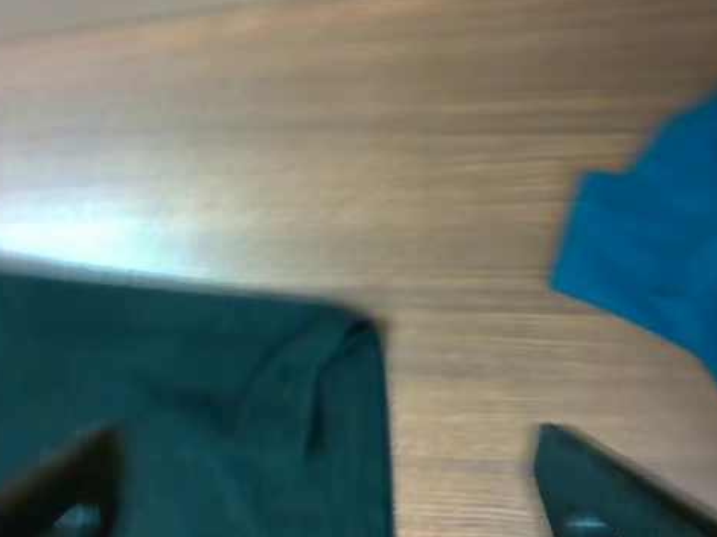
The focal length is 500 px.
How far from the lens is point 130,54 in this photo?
0.385 m

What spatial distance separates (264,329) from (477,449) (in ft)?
0.518

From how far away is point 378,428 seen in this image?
319mm

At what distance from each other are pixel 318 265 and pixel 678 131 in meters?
0.242

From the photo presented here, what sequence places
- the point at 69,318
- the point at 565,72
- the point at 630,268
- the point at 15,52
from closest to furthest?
the point at 630,268, the point at 565,72, the point at 69,318, the point at 15,52

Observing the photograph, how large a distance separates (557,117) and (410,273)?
5.52 inches

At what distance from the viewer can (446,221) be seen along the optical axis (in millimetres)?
329

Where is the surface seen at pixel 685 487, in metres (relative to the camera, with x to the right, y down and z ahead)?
(0.187, 0.125, 0.288)

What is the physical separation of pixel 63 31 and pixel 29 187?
135 mm

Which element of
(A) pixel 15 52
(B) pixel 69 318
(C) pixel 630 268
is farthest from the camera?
(A) pixel 15 52

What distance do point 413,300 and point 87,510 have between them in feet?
0.868

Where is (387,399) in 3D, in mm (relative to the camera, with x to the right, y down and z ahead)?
(18, 84, 320)

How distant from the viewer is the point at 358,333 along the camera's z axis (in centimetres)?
32.9

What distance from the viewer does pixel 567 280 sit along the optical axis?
12.14 inches

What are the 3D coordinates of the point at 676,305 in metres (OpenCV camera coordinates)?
(0.185, 0.021, 0.293)

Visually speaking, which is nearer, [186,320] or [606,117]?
[606,117]

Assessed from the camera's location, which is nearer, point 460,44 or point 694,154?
point 694,154

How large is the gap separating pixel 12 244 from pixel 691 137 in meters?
0.489

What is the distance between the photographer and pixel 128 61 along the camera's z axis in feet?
1.260

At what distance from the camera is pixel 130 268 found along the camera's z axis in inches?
14.21

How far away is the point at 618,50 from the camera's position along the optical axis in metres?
0.326

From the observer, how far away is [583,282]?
1.005ft

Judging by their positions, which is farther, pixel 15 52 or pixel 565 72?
pixel 15 52
